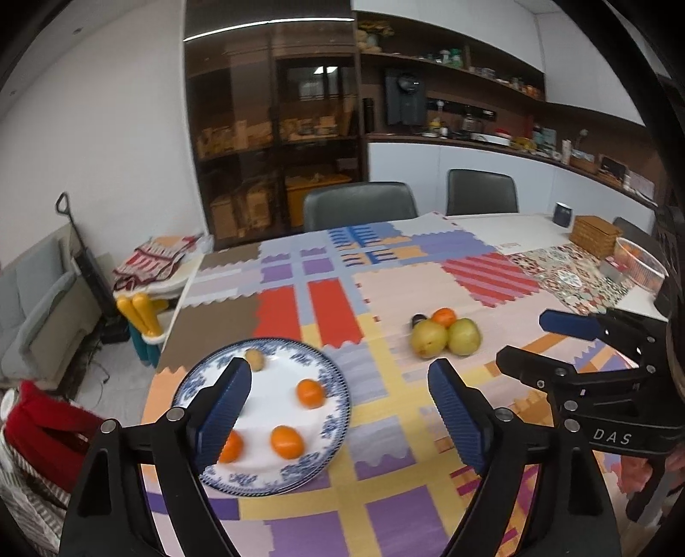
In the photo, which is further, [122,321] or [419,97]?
[122,321]

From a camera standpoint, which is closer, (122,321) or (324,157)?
(324,157)

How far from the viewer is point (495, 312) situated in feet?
1.28

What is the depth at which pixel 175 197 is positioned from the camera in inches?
51.64

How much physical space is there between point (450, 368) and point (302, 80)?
1527 millimetres

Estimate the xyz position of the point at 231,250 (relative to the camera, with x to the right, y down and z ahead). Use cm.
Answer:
(-29.3, -11.1, 66.6)

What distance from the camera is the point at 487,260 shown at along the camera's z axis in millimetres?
542

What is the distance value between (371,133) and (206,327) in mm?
1358

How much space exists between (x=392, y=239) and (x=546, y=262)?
42.8 cm

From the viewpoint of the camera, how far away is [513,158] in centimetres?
124.3

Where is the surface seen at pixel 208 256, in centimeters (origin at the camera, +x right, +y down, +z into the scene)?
(-35.6, -9.4, 64.8)

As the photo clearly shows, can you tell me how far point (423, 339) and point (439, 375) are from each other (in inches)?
8.54

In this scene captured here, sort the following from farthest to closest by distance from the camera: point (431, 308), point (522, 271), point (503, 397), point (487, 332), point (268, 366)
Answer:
point (522, 271)
point (431, 308)
point (487, 332)
point (268, 366)
point (503, 397)

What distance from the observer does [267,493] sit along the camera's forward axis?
18.1cm

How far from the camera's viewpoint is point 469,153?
1.18 m

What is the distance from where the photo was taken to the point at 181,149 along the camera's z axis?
3.845ft

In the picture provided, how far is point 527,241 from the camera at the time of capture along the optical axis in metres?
0.64

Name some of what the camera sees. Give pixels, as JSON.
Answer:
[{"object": "clear bowl", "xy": [642, 266]}, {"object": "dark mug", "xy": [562, 214]}, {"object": "wicker box", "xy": [595, 236]}]
